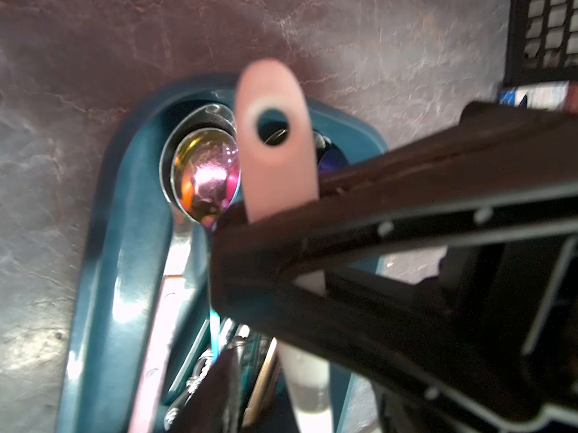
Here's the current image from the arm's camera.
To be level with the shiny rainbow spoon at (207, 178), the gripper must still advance 9.1 cm.
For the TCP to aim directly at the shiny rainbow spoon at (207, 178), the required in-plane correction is 5.6 cm left and 1.7 cm up.
